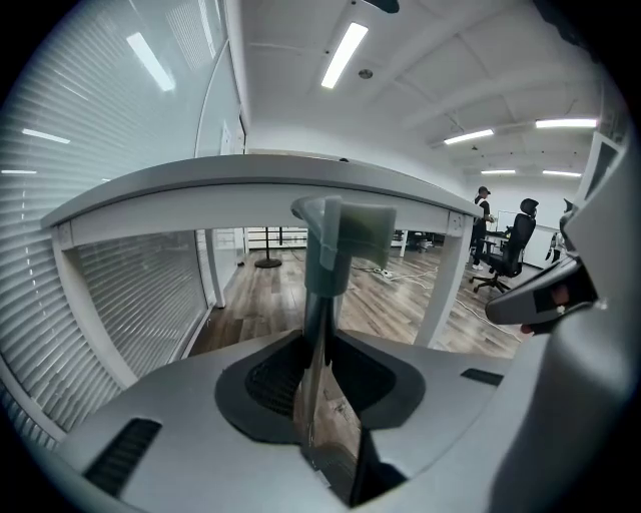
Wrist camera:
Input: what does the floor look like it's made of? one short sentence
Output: It looks like wood or wood-effect planks.
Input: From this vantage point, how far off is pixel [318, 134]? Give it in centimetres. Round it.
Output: Around 259 cm
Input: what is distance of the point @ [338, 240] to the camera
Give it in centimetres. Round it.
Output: Around 7 cm
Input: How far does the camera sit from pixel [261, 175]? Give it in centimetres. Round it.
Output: Around 12 cm
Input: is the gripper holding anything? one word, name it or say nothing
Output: Nothing
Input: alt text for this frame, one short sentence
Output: Fisheye gripper view of a white table in a bright office, with a person and a black office chair in the background.
